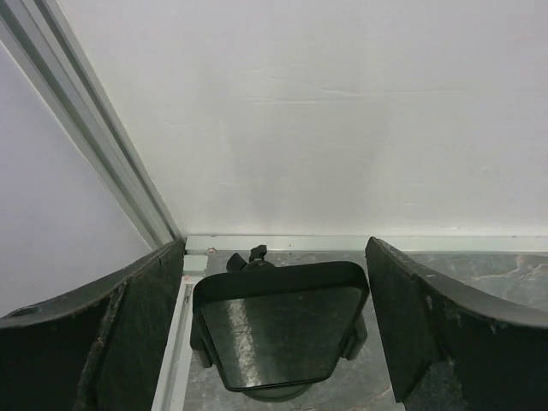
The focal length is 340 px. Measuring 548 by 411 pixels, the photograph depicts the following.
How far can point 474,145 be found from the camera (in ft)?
1.024

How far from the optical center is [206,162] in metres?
0.342

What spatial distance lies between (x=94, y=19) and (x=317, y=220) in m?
0.296

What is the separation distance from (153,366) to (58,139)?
0.219m

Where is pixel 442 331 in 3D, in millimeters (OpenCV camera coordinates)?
(40, 30, 81)

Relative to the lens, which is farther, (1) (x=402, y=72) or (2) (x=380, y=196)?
(2) (x=380, y=196)

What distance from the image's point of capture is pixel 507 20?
222 mm

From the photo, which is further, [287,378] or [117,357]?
[287,378]

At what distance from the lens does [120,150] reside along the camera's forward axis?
0.309m

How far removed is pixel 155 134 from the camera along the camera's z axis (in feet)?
1.031

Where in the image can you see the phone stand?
[278, 330]

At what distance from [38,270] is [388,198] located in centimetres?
33.1

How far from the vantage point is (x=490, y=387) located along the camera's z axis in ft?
0.213

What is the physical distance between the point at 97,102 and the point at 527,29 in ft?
1.058

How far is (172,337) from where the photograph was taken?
36.8 centimetres

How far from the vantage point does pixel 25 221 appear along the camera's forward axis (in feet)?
0.744

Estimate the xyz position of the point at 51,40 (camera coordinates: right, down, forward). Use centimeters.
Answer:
(-15.3, -11.2, 22.4)

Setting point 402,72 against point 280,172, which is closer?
point 402,72
